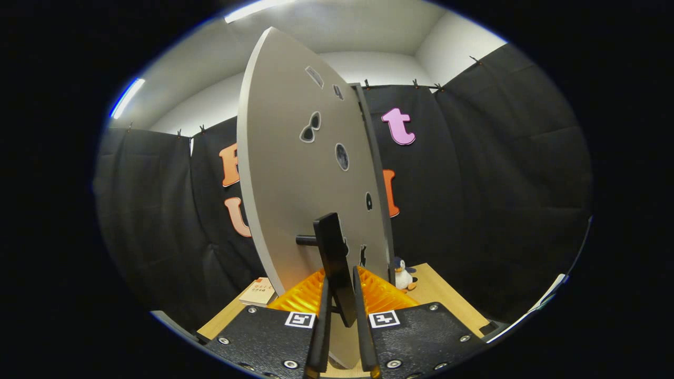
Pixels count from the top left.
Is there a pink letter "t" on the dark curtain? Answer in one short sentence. Yes, a pink letter "t" is on the dark curtain.
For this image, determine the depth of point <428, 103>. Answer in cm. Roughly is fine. 91
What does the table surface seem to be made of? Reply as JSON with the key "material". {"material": "wood"}
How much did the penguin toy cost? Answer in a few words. Can't tell from the photo.
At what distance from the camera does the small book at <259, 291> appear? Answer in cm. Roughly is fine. 63
